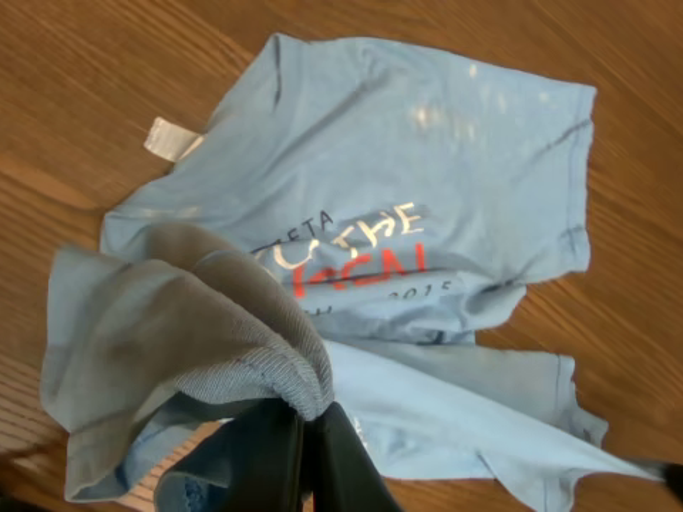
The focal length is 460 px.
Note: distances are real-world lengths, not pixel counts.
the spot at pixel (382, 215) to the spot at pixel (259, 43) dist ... 6.7 inches
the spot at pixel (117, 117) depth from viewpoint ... 12.7 inches
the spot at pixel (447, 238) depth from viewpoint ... 16.6 inches
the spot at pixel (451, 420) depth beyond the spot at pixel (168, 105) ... 2.5 inches
